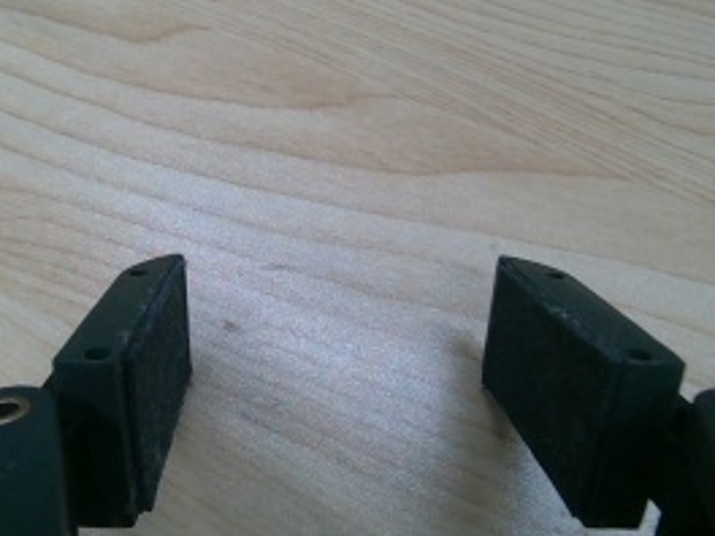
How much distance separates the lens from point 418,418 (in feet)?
0.341

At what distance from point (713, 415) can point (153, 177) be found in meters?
0.106

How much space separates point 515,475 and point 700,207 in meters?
0.075

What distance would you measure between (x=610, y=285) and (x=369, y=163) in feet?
0.181

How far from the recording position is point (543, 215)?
0.425ft

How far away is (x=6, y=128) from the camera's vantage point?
0.126 meters

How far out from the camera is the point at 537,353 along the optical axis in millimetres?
82

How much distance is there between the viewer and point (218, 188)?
0.124 metres

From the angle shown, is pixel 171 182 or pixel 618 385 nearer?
pixel 618 385

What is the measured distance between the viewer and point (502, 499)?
99 mm

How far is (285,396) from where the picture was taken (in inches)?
4.05

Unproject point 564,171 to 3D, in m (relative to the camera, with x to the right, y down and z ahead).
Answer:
(0.045, -0.021, 0.136)

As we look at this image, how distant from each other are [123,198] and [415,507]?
84 mm

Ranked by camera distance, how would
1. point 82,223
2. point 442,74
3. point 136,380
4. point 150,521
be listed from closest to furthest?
point 136,380
point 150,521
point 82,223
point 442,74

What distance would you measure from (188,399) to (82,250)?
39 millimetres

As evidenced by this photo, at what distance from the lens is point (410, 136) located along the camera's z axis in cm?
13.7

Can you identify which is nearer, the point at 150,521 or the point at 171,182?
the point at 150,521

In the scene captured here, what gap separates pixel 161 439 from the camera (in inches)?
2.85

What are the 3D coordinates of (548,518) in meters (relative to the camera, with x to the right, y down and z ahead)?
(0.031, 0.041, 0.098)

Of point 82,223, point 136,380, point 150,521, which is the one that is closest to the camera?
point 136,380

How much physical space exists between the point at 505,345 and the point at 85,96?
0.110 meters

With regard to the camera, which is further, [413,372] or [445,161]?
[445,161]

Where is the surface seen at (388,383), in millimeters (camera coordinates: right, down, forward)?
(5, 21, 106)
